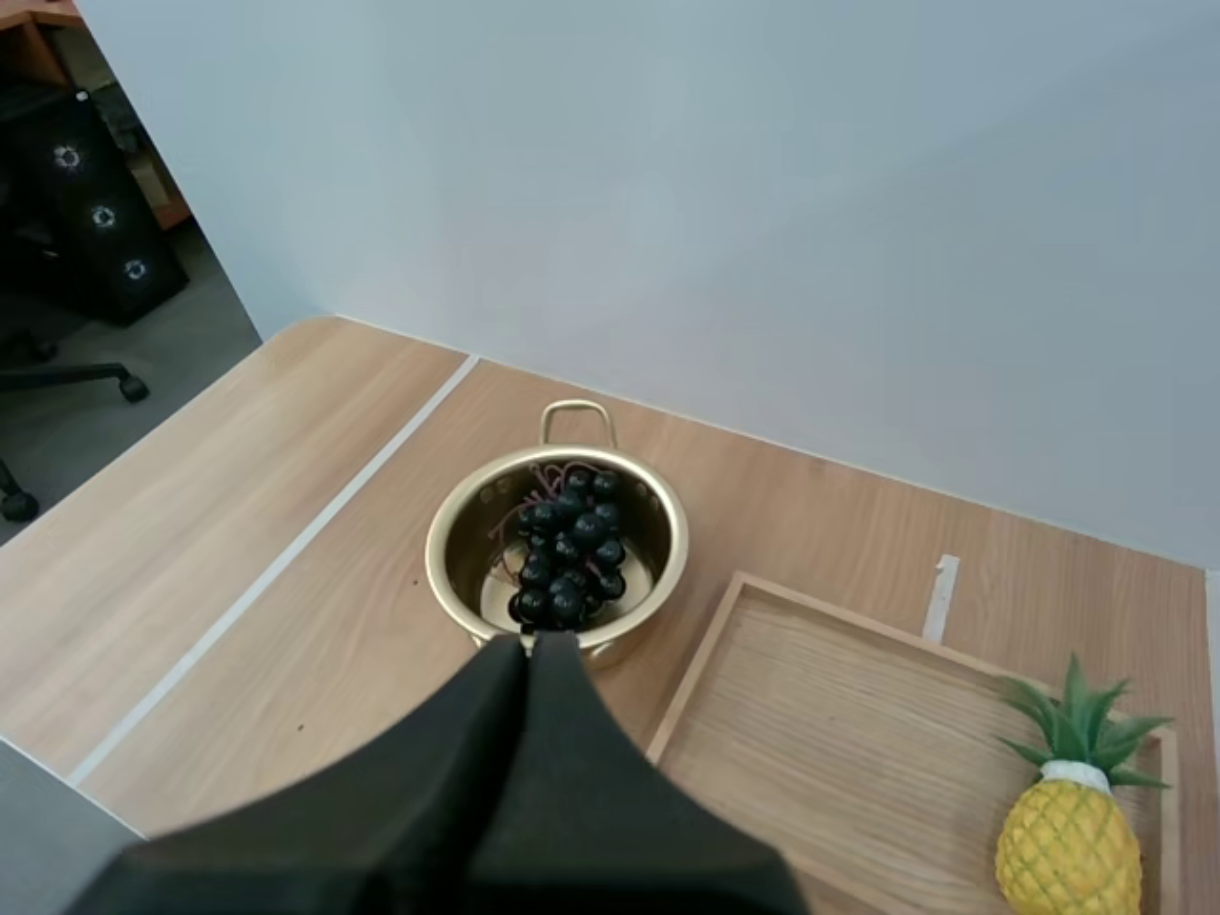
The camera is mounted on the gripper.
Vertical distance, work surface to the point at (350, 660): 0.0 inches.
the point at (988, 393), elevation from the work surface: 4.1 inches.
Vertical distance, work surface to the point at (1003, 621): 0.0 inches.
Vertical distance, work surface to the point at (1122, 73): 12.1 inches.
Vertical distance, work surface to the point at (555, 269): 4.9 inches.
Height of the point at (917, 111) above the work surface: 11.0 inches.
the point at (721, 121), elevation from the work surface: 10.2 inches.
